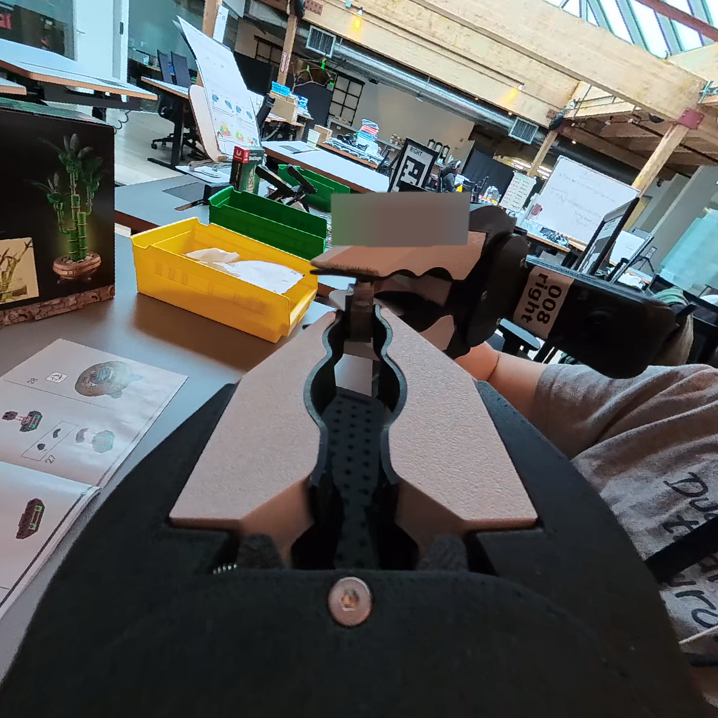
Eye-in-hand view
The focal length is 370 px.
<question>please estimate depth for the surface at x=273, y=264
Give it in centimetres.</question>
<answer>around 76.1 centimetres</answer>
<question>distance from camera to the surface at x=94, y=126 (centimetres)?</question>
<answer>around 46.5 centimetres</answer>
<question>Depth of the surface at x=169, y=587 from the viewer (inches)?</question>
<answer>around 2.2 inches</answer>
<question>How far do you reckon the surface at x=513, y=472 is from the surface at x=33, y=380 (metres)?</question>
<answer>around 0.552 metres</answer>
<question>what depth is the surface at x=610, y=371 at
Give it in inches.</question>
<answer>around 7.8 inches</answer>
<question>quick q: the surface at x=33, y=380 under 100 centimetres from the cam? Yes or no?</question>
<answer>yes</answer>
